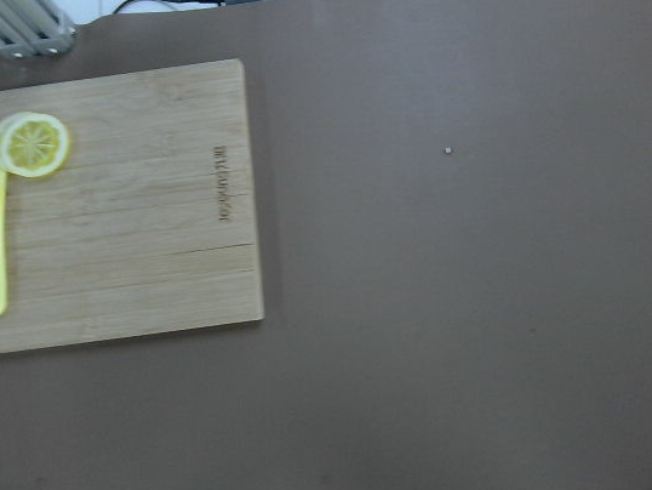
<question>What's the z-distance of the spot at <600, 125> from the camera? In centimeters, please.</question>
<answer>It's 49.7 cm away.</answer>
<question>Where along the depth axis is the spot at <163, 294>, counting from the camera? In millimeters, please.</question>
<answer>The depth is 479 mm.</answer>
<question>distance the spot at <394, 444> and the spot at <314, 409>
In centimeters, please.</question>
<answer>Close to 7.1 cm.</answer>
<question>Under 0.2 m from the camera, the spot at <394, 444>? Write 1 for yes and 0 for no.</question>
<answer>0</answer>
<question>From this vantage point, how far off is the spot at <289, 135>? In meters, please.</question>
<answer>Maybe 0.515 m.</answer>
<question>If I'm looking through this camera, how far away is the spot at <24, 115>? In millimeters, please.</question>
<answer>That's 508 mm.</answer>
